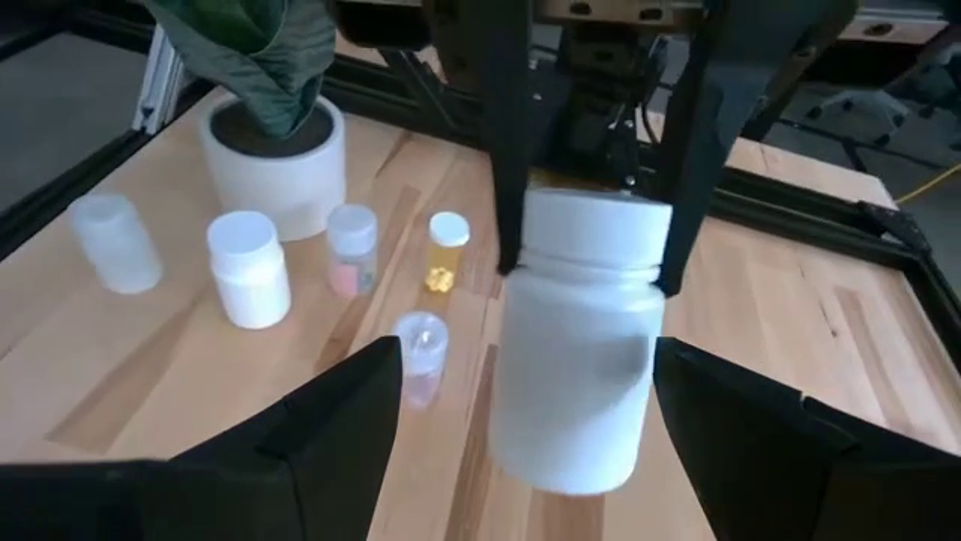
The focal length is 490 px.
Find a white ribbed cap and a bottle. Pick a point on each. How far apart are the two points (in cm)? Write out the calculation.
White ribbed cap: at (592, 227), depth ~ 10.9 cm
Bottle: at (586, 299), depth ~ 11.1 cm
Difference in the image plane ~ 1.6 cm
Depth difference = 11.1 - 10.9 = 0.2 cm
Straight-line distance = sqrt(difference in the image plane**2 + depth difference**2) = sqrt(1.6**2 + 0.2**2) = 1.6 cm
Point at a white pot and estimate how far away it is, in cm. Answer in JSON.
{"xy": [292, 188], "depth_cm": 32.9}
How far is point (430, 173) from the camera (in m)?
0.45
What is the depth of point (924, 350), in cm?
42.5
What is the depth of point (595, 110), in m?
0.45
